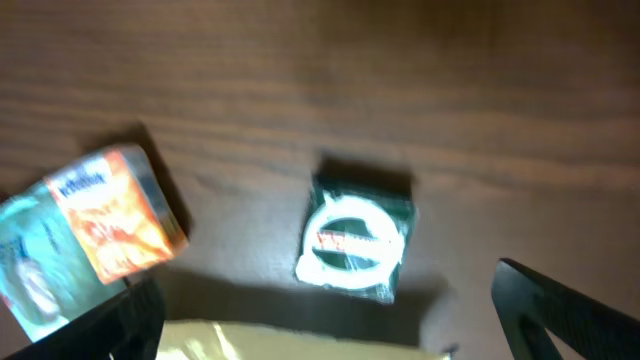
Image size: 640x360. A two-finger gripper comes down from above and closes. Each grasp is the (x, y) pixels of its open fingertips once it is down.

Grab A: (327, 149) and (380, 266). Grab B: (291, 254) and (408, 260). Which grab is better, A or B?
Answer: B

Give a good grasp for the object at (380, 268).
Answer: [[290, 219], [417, 246]]

